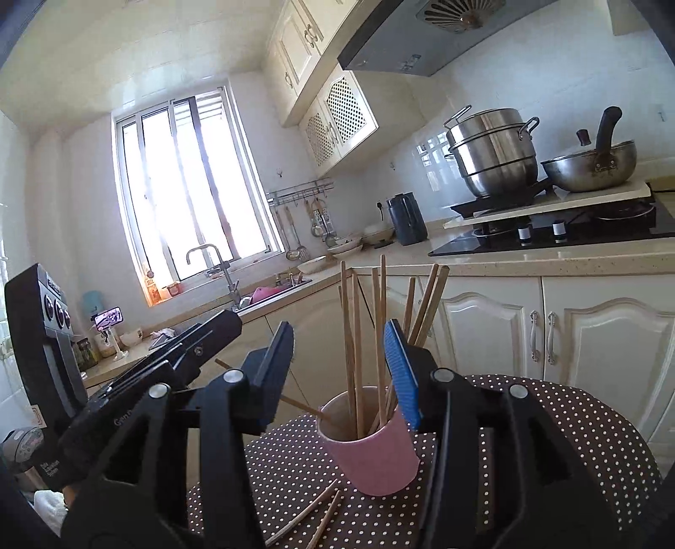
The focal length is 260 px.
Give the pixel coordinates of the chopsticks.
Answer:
(357, 338)

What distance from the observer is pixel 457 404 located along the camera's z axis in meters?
0.06

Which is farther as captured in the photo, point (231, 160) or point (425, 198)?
point (231, 160)

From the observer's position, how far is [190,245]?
4.806ft

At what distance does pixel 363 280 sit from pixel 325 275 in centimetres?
17.6

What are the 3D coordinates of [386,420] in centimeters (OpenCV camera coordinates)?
(4.2, 14.0, 19.4)

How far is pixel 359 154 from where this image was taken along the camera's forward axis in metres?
1.41

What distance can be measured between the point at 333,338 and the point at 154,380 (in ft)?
3.48

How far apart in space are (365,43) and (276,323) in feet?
3.58

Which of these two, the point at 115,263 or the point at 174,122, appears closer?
the point at 115,263

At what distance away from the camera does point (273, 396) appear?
76 millimetres

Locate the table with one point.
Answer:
(570,422)

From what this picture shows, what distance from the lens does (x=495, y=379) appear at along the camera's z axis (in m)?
0.30

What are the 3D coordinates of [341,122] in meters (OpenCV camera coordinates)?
(0.013, -0.736, 1.249)

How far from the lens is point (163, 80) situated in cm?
115.2

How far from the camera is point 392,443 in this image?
18.9cm

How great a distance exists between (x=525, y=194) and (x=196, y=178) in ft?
5.79

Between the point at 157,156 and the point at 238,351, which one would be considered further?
the point at 157,156

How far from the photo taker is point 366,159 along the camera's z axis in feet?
5.14
